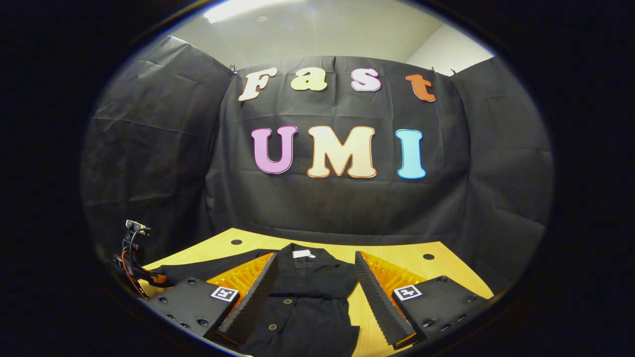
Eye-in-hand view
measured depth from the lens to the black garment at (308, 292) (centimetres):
36.0
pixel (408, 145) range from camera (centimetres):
73.1
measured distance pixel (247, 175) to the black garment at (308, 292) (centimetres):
81.9
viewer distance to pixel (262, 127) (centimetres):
87.9
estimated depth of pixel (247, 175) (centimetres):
93.7
